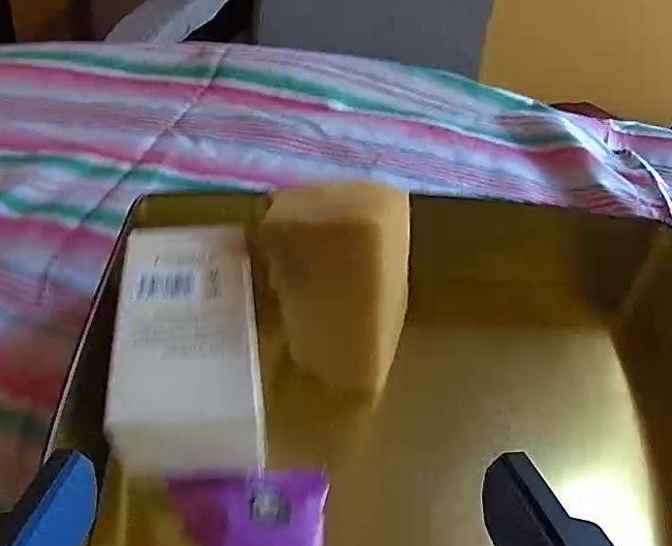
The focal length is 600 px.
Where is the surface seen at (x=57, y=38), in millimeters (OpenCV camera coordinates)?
(-568, -496, 1074)

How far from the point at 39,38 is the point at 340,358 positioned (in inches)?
42.56

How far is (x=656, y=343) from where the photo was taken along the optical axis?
28.3cm

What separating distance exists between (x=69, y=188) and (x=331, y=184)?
19.3cm

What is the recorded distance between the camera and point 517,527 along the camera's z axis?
9.7 cm

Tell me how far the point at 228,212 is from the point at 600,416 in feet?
0.641

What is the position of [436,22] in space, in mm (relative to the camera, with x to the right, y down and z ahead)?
(161, -389, 864)

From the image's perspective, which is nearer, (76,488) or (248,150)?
(76,488)

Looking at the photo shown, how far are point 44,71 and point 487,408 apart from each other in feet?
1.427

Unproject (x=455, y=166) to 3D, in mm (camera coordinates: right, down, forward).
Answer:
(80, -71, 388)

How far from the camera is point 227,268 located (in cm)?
22.6

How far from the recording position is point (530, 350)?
10.86 inches

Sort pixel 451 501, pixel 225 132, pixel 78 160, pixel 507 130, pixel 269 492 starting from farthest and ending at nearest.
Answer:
pixel 507 130 → pixel 225 132 → pixel 78 160 → pixel 451 501 → pixel 269 492

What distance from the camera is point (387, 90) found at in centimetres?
43.7

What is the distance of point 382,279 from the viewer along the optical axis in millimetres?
227

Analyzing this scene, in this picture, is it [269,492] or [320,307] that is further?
[320,307]

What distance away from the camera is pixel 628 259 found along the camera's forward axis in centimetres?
29.2

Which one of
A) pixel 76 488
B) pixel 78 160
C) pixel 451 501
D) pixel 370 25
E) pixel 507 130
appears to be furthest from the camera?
pixel 370 25

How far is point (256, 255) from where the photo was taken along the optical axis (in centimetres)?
23.8

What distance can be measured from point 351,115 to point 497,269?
176mm

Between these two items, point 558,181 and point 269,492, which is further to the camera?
point 558,181

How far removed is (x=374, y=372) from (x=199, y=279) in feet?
0.269

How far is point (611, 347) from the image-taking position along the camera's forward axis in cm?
28.2
